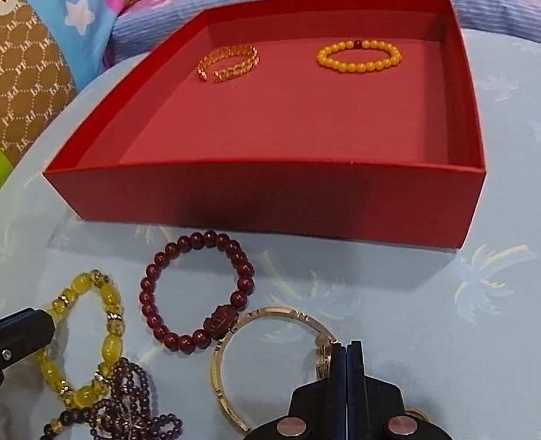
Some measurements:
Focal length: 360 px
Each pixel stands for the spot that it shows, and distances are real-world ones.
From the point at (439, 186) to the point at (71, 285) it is 20.8 centimeters.
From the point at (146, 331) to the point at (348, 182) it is 12.0 centimeters.
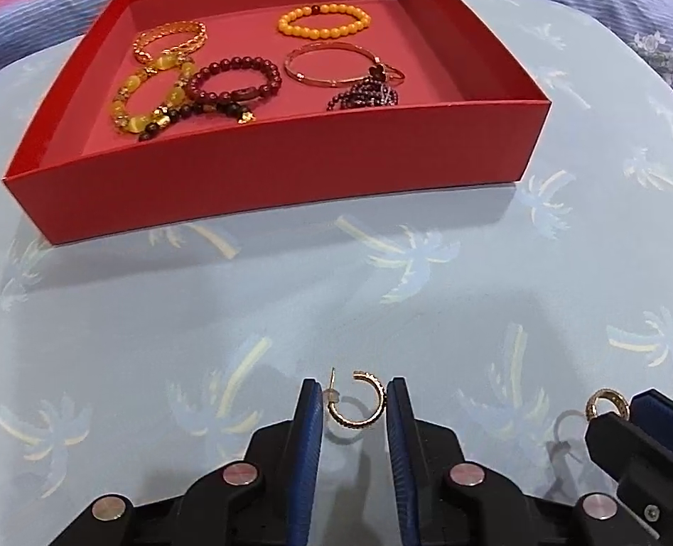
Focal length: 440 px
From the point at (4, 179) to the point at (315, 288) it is 14.6 centimeters.
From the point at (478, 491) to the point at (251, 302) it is 12.1 centimeters.
